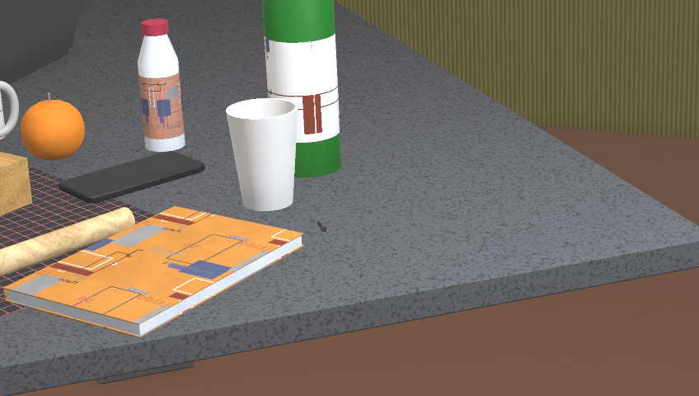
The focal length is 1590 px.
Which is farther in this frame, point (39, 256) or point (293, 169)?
point (293, 169)

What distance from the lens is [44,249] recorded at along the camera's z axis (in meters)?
1.508

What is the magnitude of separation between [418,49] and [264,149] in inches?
130.67

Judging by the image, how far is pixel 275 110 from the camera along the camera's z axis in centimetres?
165.1

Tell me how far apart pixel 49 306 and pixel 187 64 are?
83.0cm

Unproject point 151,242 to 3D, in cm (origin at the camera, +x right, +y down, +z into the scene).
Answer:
(-19.0, 4.2, 152.4)

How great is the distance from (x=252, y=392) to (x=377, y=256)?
1.772m

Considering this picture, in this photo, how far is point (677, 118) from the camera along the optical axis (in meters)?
4.632

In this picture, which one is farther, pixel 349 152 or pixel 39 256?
pixel 349 152

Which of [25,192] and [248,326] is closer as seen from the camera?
[248,326]

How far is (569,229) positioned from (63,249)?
48.7 cm

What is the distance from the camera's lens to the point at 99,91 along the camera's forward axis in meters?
2.080

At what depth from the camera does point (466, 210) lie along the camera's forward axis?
1.605 meters

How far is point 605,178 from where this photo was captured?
5.504 ft

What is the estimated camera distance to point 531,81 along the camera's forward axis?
477.1cm

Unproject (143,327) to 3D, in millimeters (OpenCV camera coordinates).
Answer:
(-175, 110, 1355)

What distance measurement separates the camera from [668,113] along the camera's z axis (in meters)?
4.638
